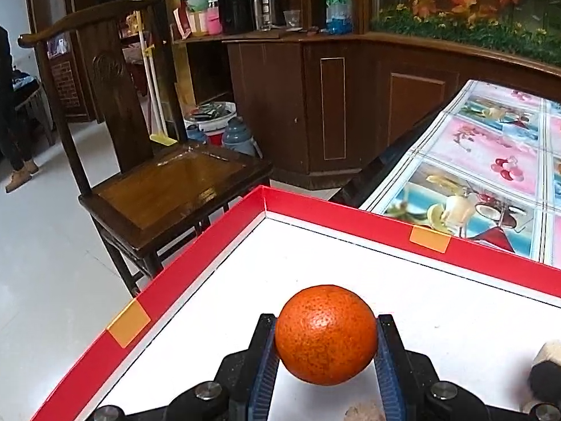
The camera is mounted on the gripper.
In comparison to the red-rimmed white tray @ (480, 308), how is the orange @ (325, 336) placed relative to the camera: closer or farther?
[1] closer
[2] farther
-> [1] closer
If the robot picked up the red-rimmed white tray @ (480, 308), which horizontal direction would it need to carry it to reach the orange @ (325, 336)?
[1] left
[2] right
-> [1] left
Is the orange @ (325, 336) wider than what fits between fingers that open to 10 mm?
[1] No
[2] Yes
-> [2] Yes
